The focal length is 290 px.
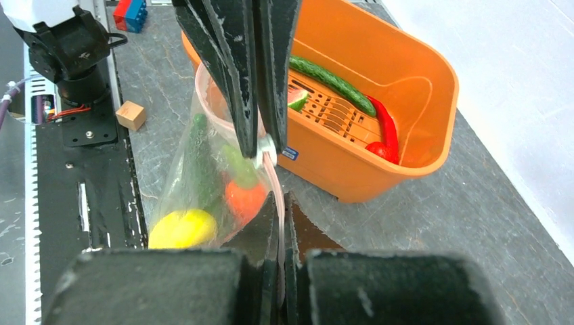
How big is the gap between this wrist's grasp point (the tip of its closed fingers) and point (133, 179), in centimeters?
35.7

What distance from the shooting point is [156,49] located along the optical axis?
555 millimetres

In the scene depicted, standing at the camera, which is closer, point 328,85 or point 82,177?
point 82,177

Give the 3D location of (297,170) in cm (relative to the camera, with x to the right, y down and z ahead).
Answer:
(1.8, 1.1, 45.6)

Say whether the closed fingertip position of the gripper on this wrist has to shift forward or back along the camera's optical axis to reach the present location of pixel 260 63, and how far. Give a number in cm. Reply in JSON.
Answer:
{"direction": "back", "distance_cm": 4.3}

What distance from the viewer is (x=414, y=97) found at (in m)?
0.526

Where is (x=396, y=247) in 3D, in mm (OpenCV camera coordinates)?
(182, 138, 478)

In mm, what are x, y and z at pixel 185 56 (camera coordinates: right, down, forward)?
(-194, -207, 563)

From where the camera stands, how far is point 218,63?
12.9cm

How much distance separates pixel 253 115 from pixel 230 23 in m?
0.034

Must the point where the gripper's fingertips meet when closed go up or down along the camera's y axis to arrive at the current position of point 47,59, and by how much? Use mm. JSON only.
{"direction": "up", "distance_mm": 144}

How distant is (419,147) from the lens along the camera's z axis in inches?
17.86

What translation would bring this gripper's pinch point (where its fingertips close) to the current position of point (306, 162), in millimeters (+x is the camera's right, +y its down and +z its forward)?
(31, -19, 272)

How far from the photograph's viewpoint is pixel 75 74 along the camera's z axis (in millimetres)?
379

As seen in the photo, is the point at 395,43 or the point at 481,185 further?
the point at 481,185

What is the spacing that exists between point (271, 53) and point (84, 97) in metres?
0.454

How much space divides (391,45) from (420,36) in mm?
354

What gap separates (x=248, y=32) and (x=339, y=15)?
0.473 m

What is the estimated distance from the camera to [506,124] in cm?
62.9

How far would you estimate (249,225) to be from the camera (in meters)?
0.097

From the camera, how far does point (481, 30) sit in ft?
2.089

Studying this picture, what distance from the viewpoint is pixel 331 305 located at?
0.100ft

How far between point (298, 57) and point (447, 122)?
31.0 centimetres

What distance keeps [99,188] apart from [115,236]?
75mm

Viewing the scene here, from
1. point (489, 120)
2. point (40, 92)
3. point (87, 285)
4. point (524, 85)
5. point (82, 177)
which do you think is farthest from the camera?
point (489, 120)

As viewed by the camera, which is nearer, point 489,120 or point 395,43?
point 395,43

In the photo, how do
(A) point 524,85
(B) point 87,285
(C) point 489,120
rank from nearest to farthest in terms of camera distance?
(B) point 87,285 < (A) point 524,85 < (C) point 489,120
